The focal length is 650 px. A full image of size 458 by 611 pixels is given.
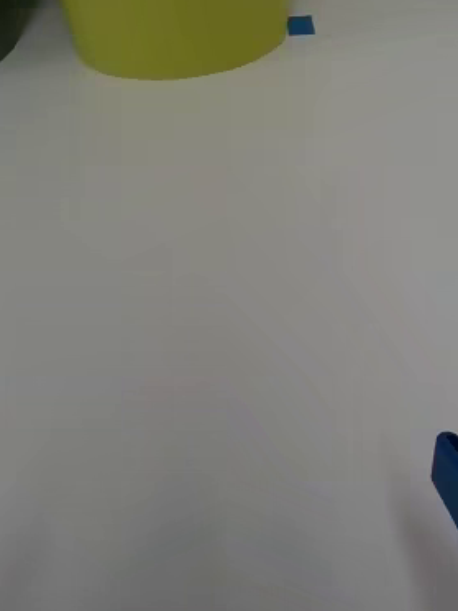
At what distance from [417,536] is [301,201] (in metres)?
0.168

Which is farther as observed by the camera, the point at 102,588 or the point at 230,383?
the point at 230,383

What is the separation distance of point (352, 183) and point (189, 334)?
0.409 feet

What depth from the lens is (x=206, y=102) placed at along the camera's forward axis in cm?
39.1

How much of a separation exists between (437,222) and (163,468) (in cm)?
16.6

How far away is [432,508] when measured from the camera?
0.191 meters

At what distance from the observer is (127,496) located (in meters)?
0.197

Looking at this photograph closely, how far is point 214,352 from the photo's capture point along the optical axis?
23.9cm

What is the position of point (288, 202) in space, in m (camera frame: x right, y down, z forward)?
(0.028, -0.049, 0.307)

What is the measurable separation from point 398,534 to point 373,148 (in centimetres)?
21.4

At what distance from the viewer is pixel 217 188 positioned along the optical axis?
0.319 metres

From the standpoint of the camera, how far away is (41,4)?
55.0cm

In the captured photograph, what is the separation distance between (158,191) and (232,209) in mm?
41

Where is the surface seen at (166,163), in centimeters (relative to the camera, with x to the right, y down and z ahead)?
(-3.3, -7.6, 34.0)

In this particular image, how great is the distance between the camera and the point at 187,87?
1.343 feet

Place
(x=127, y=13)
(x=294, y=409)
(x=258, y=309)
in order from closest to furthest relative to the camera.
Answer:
1. (x=294, y=409)
2. (x=258, y=309)
3. (x=127, y=13)

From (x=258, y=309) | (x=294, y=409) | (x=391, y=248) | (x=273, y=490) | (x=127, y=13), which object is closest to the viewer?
(x=273, y=490)

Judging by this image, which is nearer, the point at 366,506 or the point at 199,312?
the point at 366,506

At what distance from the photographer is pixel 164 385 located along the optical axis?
0.229m

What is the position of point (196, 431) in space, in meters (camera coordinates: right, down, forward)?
(-0.011, 0.041, 0.214)

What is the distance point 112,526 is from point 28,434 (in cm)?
4.7

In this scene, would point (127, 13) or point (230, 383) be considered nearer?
point (230, 383)

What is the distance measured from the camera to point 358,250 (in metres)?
0.278
